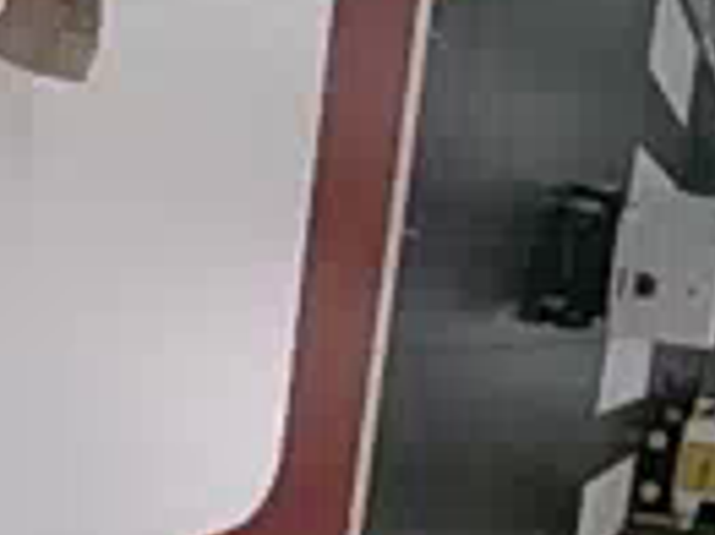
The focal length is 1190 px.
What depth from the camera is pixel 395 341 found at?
3.236 meters

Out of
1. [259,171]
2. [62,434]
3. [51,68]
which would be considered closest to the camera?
[51,68]

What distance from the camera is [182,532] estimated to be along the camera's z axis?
470 mm

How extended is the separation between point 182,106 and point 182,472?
142mm

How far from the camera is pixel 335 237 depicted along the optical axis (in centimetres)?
275.0

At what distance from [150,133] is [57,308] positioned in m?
0.076

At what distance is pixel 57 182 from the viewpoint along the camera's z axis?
0.369 m

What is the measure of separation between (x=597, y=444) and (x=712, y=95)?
408.0cm

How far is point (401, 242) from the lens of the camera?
3.201 meters

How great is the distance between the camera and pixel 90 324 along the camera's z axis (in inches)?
15.49

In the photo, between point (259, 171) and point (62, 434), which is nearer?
point (62, 434)

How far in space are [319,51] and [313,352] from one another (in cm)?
219.1

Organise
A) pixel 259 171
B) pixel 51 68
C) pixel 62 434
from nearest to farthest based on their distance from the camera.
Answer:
pixel 51 68 < pixel 62 434 < pixel 259 171

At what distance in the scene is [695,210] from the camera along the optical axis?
4.924 m

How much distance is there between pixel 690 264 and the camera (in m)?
4.695

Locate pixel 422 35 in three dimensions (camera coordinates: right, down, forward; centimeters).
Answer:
(16.1, -58.8, 314.3)

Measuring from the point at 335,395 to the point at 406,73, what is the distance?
0.838 m

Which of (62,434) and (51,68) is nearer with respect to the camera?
(51,68)

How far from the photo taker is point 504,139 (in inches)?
158.92

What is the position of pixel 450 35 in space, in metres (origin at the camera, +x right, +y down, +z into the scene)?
(0.245, -0.625, 3.343)

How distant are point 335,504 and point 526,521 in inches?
96.80

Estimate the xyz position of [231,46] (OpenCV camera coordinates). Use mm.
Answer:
(-50, -84, 467)
